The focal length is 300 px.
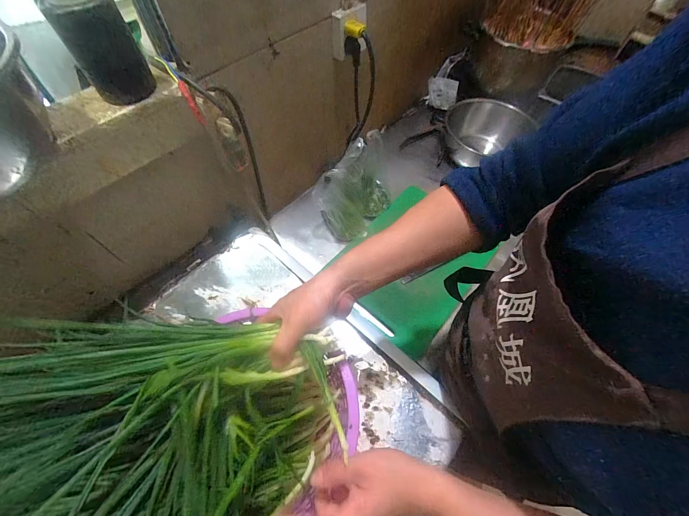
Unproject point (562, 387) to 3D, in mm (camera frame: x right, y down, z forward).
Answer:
(173, 103, 237)

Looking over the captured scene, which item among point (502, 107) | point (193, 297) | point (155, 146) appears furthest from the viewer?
point (502, 107)

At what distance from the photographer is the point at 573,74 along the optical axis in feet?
3.447

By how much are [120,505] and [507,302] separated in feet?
1.457

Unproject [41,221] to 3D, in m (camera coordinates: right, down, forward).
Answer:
(-0.469, -0.057, 0.460)

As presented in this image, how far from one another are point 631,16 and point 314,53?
1.172 meters

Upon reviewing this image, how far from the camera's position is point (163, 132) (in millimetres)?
517

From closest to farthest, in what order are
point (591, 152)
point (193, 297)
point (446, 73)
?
point (591, 152), point (193, 297), point (446, 73)

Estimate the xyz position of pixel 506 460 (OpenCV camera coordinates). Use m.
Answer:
(0.217, 0.272, 0.397)

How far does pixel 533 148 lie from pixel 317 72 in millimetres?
588

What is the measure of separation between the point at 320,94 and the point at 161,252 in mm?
582

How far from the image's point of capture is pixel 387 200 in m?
0.884

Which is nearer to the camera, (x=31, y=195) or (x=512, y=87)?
(x=31, y=195)

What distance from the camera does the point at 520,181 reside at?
1.181ft

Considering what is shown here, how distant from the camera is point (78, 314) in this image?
598 mm

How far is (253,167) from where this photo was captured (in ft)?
2.237

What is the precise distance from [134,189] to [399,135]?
0.807 meters

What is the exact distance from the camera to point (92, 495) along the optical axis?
11.17 inches

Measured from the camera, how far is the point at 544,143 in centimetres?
33.3

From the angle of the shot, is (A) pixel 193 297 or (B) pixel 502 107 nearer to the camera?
(A) pixel 193 297

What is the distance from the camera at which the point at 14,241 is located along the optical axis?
45.2 centimetres

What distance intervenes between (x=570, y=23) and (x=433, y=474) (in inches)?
50.14

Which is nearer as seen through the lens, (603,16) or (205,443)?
(205,443)
